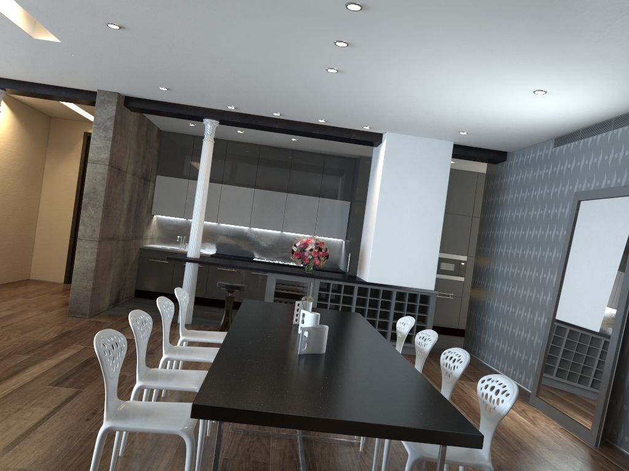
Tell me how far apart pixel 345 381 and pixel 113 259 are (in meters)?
5.97

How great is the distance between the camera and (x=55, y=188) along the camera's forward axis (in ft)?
32.6

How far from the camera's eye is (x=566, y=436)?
189 inches

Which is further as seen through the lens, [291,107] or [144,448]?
[291,107]

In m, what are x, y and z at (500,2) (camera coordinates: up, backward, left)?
(1.40, -3.27, -1.12)

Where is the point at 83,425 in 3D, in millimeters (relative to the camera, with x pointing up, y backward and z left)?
(-1270, -3640, 1541)

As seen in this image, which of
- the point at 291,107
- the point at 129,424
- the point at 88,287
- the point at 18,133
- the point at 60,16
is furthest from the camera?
the point at 18,133

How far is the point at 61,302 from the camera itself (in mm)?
8032

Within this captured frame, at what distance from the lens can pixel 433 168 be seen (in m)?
7.46

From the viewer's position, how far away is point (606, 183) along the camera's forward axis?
532 cm

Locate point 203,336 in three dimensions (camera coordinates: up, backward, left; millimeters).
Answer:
(-904, -4842, 985)

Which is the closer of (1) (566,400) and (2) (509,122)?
(1) (566,400)

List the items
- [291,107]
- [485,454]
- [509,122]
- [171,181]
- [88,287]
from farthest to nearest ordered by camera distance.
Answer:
1. [171,181]
2. [88,287]
3. [291,107]
4. [509,122]
5. [485,454]

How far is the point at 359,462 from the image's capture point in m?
3.62

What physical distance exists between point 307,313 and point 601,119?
12.2 ft

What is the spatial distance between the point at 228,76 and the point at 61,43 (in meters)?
1.61

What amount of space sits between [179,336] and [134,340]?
0.64 m

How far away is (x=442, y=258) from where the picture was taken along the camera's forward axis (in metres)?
9.78

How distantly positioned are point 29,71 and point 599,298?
22.3 ft

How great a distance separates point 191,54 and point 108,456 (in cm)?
354

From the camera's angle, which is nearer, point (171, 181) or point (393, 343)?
point (393, 343)

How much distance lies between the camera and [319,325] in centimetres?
349

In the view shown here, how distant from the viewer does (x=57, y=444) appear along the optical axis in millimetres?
3291
